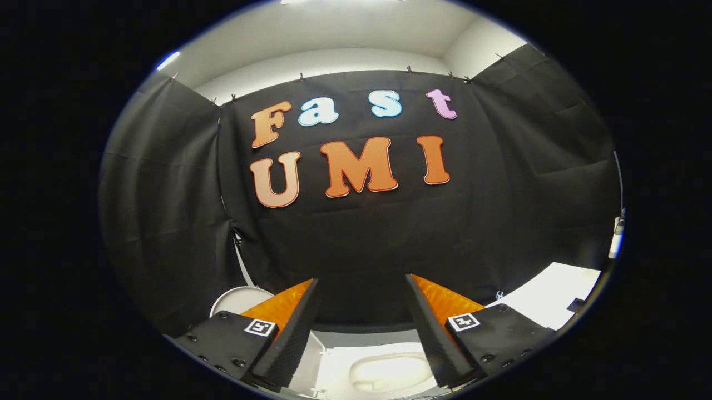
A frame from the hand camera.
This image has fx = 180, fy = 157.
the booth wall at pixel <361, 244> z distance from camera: 0.998 m
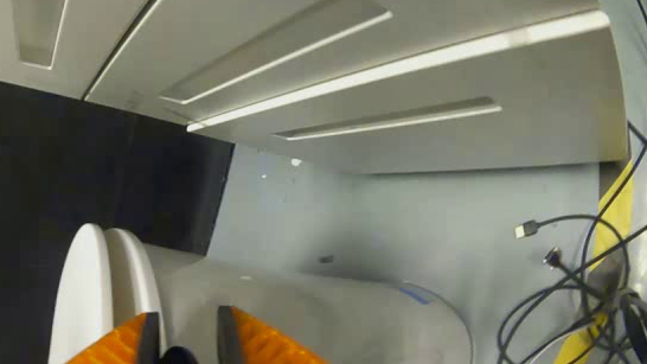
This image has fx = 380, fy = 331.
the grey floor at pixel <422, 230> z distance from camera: 0.690 m
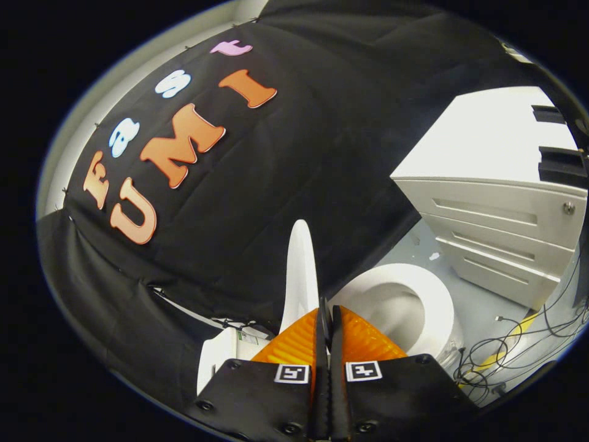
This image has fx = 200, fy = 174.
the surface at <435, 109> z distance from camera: 0.891 m
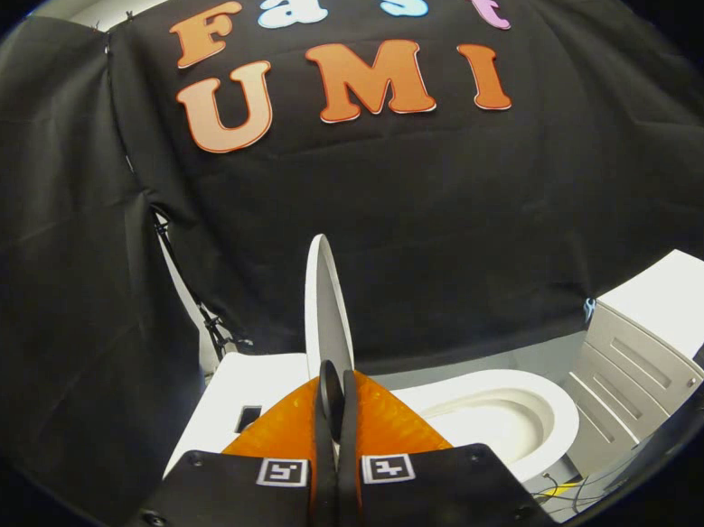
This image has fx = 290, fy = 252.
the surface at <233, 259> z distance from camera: 1.104 m
